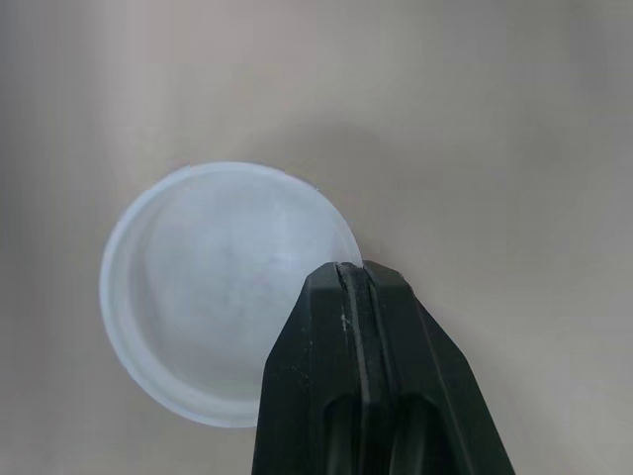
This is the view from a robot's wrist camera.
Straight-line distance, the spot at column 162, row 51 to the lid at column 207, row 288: 7.0 cm.
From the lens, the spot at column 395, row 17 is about 10.7 cm away.
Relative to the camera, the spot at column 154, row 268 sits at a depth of 9.6 cm.
